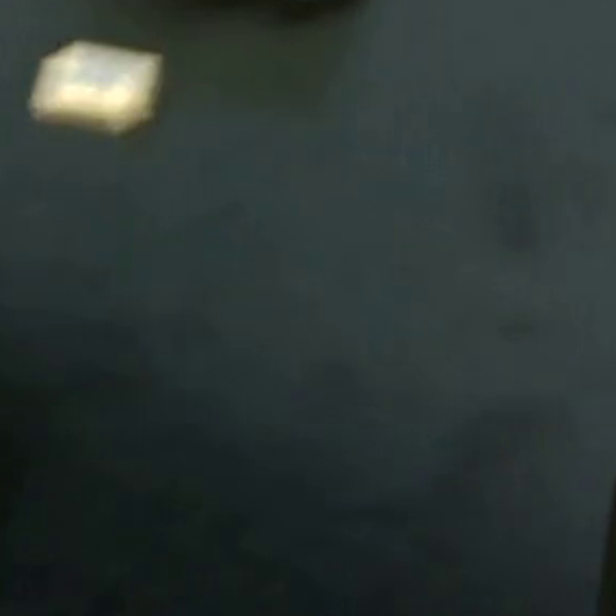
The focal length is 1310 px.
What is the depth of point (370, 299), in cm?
43.6
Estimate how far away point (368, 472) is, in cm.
40.8
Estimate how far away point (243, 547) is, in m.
0.398
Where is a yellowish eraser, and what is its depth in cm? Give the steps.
Pixel: (91, 85)
Edge pixels: (37, 75), (157, 97)
Apparent span = sqrt((157 - 37)^2 + (97 - 75)^2) = 122 px
True span: about 4.5 cm
Depth = focal length * true span / apparent span = 1310 * 4.5 / 122 = 48.3 cm
